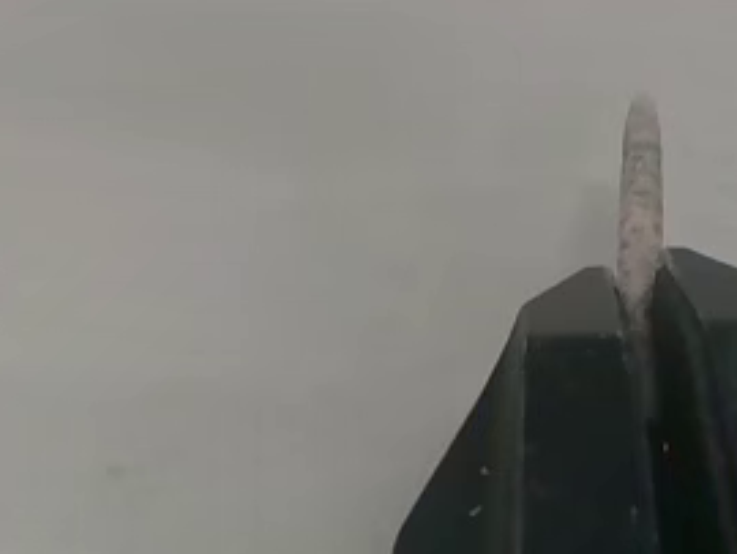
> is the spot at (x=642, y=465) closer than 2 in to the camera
no
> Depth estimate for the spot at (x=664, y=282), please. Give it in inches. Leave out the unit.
3.4
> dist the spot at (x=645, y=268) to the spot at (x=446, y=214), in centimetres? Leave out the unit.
5.0
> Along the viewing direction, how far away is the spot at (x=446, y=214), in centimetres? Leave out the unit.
14.5
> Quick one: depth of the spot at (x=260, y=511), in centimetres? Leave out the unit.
12.3
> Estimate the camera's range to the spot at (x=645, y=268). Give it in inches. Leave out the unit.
3.9
